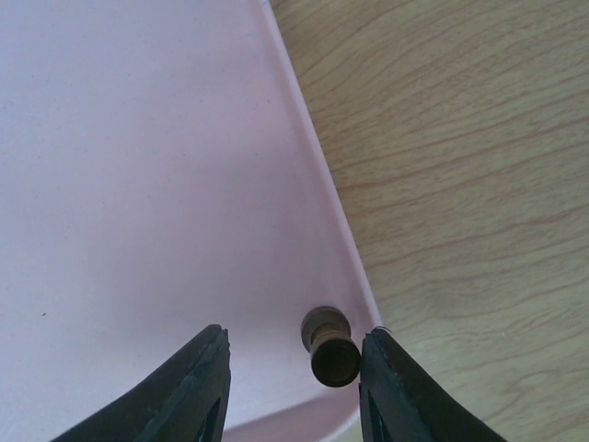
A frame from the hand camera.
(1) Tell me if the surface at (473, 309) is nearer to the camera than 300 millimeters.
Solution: yes
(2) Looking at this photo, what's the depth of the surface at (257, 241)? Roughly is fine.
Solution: Estimated at 126 millimeters.
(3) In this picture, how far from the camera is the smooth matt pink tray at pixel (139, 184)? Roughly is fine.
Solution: About 125 millimeters from the camera.
